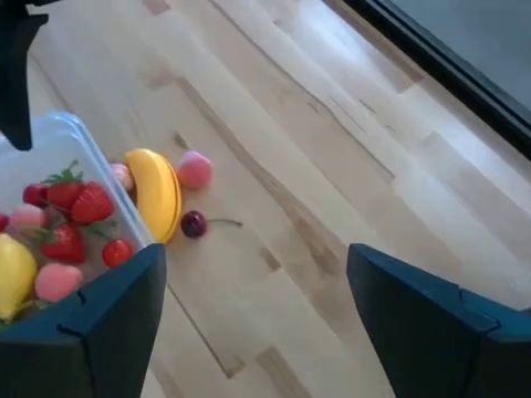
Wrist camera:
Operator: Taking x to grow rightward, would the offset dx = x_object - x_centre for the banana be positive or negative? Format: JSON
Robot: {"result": "negative"}
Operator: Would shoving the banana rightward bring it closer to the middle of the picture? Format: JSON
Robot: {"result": "yes"}
